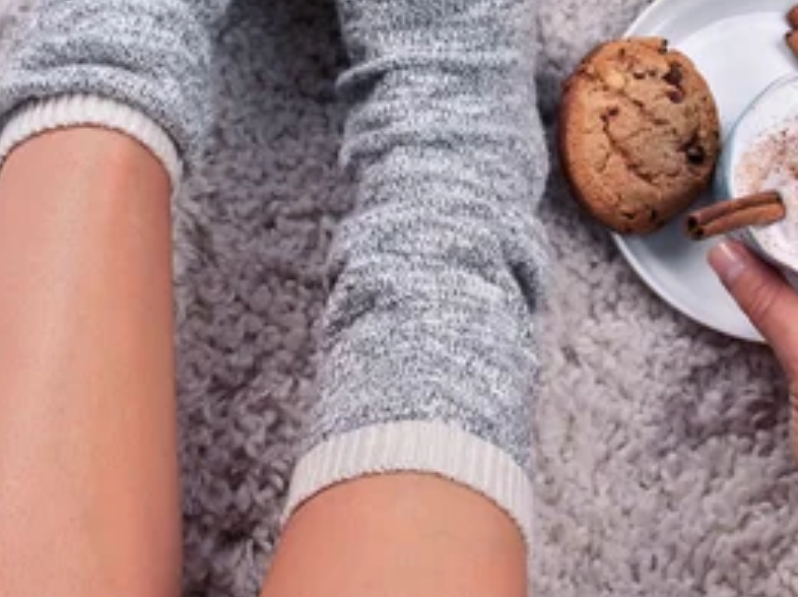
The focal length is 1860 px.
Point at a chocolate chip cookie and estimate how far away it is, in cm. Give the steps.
Position in the image: (638, 132)
Edge pixels: (638, 38), (638, 233)
Apparent size = 233 - 38 = 195 px
Physical size: about 8.5 cm
Distance from the camera = focal length * physical size / apparent size = 1860 * 8.5 / 195 = 81.1 cm
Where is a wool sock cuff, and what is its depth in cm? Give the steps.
Position in the image: (415, 458)
Edge pixels: (300, 458), (531, 482)
Apparent size = sqrt((531 - 300)^2 + (482 - 458)^2) = 232 px
Physical size: about 9.0 cm
Distance from the camera = focal length * physical size / apparent size = 1860 * 9.0 / 232 = 72.2 cm
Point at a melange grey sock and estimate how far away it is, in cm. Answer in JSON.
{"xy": [409, 7], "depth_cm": 81.3}
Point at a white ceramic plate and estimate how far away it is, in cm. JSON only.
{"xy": [762, 56], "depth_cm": 84.2}
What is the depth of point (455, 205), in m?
0.774
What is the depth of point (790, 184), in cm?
76.8
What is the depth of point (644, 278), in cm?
83.6
